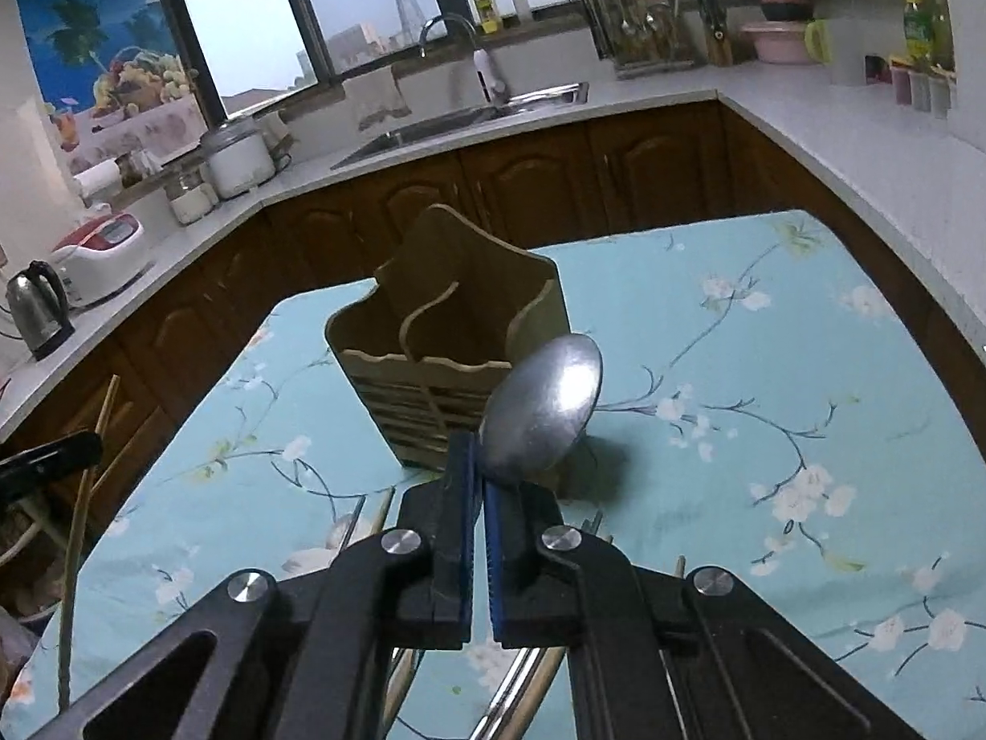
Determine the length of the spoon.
approx. 3.7 cm
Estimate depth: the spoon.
approx. 10.1 cm
